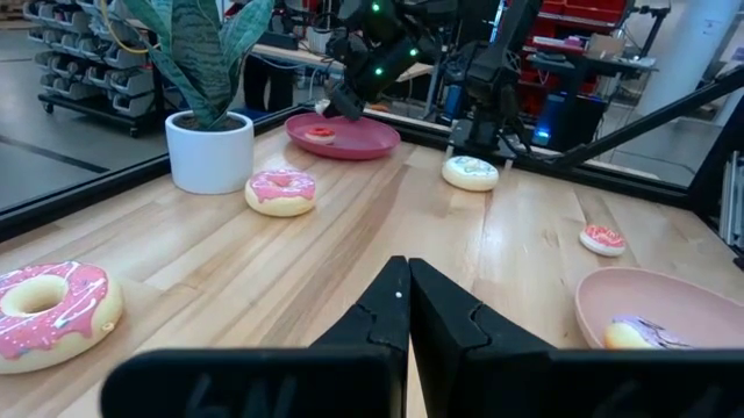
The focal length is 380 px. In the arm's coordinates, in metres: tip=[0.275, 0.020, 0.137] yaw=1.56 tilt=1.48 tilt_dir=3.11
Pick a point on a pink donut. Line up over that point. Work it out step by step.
Pink donut: pixel (61, 297)
Where the gripper would land: below the picture
Offset right in the picture ≈ -0.197 m
Offset up in the picture ≈ 0.108 m
Picture right, in the arm's axes = (cos(yaw), sin(yaw)) = (cos(1.56), sin(1.56)) = (0.011, 1.000)
Picture up, in the arm's axes = (-sin(yaw), cos(yaw)) = (-1.000, 0.011)
Move = offset right × picture right + offset up × picture up = -0.197 × (0.011, 1.000) + 0.108 × (-1.000, 0.011) = (-0.110, -0.196) m
New position = tip + move = (0.275, 0.020) + (-0.110, -0.196) = (0.165, -0.176) m
Distance to move = √((-0.110)² + (-0.196)²) = 0.225 m
Lined up before moving (within 0.02 m)? 0.225 ≥ 0.02, so no
